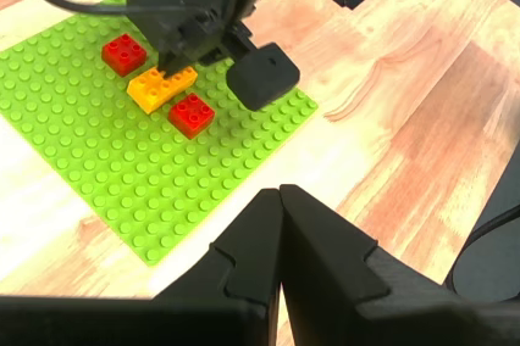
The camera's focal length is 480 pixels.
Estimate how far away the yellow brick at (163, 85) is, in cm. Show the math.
Actual size ~ 3.5 cm
Opposite edges: (152, 68), (171, 97)
Apparent size = sqrt((171 - 152)**2 + (97 - 68)**2) = 35 px
Distance = focal length * actual size / apparent size = 480 * 3.5 / 35 = 48.0 cm
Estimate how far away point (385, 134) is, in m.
0.529
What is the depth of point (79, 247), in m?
0.379
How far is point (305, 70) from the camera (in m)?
0.554
